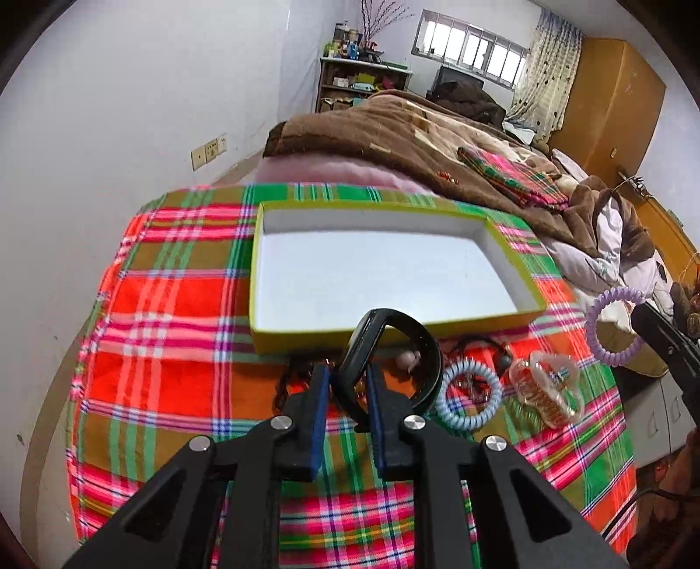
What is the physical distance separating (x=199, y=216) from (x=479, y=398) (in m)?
0.338

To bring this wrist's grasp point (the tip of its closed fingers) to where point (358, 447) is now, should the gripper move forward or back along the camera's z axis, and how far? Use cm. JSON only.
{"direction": "forward", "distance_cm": 2.7}

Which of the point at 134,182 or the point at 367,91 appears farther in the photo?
the point at 367,91

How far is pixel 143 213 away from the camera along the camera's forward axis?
0.864 feet

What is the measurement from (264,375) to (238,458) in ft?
0.373

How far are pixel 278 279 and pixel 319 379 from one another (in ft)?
0.471

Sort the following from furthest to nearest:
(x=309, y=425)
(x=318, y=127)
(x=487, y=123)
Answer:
(x=487, y=123) → (x=318, y=127) → (x=309, y=425)

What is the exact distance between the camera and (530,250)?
0.343m

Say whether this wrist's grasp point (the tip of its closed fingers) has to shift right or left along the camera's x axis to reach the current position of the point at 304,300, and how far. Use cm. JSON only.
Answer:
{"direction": "left", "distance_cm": 3.4}

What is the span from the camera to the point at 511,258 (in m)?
0.273

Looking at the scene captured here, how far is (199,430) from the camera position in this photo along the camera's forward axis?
144 mm

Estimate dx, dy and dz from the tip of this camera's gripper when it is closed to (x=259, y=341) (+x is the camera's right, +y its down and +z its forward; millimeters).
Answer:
(-57, -9, 39)

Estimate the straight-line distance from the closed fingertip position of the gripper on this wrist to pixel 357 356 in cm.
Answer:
1.4

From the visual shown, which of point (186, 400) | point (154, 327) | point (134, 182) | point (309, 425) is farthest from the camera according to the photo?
point (134, 182)

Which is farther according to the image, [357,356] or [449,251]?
[449,251]

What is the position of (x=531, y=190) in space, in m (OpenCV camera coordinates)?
(0.474, -0.283, 0.525)

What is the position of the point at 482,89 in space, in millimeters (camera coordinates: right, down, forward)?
(1201, -1863, 1580)

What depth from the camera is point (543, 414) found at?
0.584 ft

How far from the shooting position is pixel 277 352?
0.182 m

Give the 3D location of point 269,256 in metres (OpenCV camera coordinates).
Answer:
(-0.073, -0.043, 0.247)

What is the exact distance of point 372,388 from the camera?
10.0 cm

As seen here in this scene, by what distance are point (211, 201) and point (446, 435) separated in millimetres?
340

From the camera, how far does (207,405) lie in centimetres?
15.6

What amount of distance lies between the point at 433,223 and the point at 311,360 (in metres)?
0.225

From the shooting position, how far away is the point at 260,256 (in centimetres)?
23.9

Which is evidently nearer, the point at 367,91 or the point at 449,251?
the point at 449,251

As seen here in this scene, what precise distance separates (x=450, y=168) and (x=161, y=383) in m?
0.683
